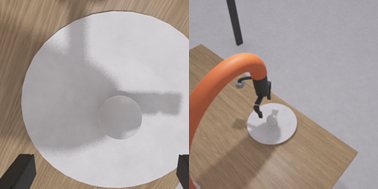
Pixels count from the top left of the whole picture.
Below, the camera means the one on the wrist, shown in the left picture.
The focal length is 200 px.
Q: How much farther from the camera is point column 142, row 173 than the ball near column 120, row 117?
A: Around 7.7 centimetres
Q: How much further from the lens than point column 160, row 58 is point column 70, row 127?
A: Around 4.6 centimetres
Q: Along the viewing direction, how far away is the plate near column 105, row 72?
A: Around 27.0 centimetres
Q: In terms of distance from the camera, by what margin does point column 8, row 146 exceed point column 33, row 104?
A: Around 4.3 centimetres
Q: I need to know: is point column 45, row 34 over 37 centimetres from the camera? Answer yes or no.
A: No
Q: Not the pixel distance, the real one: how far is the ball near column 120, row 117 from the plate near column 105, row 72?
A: Around 7.0 centimetres
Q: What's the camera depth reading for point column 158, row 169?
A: Around 30.4 centimetres
